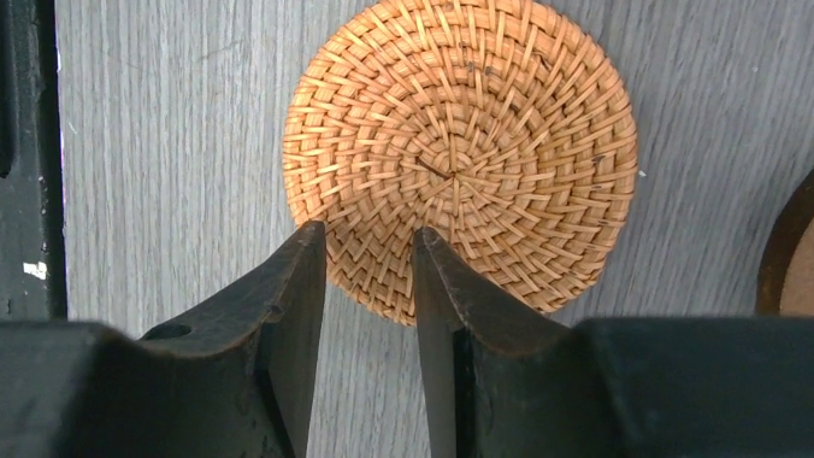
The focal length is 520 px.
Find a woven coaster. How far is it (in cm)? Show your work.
Position in the image: (460, 127)
Edge pixels: (283, 167), (634, 135)
Size in the image = sqrt((634 - 283)^2 + (167 - 135)^2) = 352 px
Actual size: about 9.5 cm
Distance from the camera = focal length * actual size / size in the image = 520 * 9.5 / 352 = 14.0 cm
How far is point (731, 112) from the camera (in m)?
0.134
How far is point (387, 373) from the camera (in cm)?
17.0
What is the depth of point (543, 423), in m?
0.044
